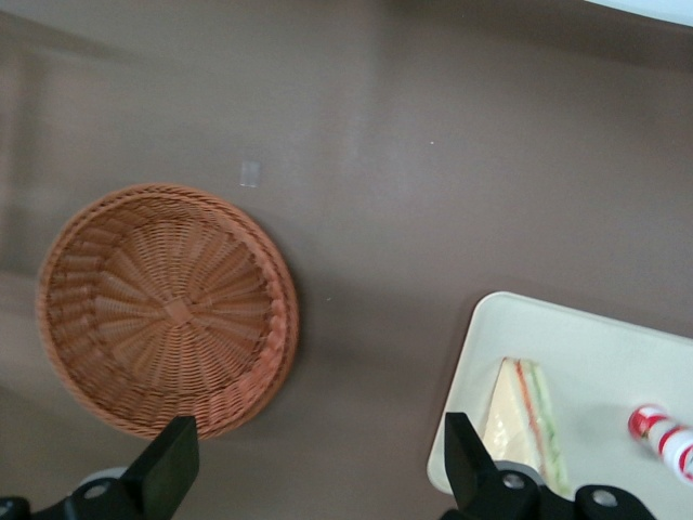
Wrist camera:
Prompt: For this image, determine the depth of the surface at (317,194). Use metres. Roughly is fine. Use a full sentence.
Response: The surface at (317,194) sits 0.50 m from the camera.

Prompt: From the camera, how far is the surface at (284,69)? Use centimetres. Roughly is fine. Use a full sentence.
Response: The camera is separated from the surface at (284,69) by 49 cm.

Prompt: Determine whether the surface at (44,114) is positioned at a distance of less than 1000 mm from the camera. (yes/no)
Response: Yes.

